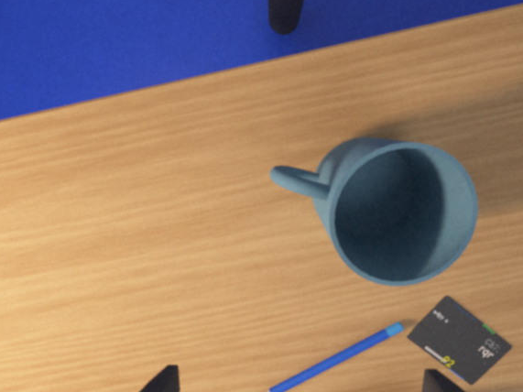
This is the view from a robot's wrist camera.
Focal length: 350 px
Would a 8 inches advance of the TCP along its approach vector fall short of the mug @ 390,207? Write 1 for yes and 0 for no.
0

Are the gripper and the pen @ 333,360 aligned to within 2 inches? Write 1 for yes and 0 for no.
0

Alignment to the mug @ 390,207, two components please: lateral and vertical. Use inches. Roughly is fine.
right by 3 inches, up by 2 inches

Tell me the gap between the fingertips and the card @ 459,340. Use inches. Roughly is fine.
9 inches

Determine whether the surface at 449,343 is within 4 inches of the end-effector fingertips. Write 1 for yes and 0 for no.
0

